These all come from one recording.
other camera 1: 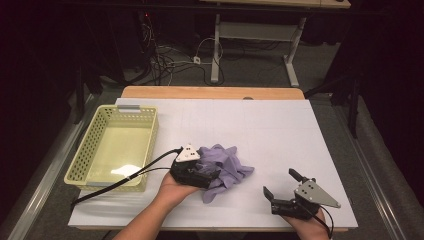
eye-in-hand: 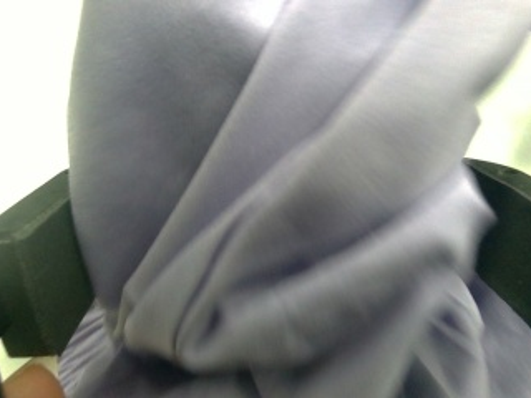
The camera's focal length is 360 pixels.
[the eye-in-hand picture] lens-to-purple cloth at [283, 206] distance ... 7 cm
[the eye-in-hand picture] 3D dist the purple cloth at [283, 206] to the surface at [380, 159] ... 2 cm
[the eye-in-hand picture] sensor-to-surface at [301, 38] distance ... 7 cm
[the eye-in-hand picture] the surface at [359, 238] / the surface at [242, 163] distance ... 3 cm
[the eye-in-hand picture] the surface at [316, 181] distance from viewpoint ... 7 cm
